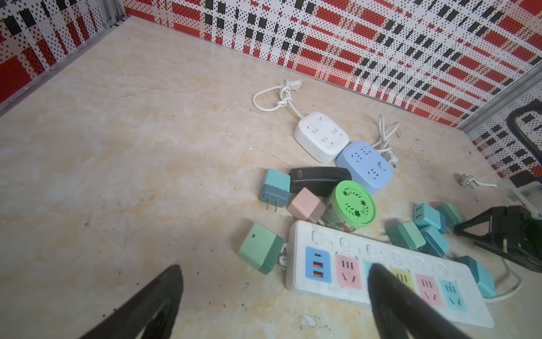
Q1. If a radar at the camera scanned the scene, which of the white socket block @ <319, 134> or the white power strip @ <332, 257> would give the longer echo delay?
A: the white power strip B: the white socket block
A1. B: the white socket block

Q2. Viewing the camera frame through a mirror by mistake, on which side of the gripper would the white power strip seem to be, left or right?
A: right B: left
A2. B: left

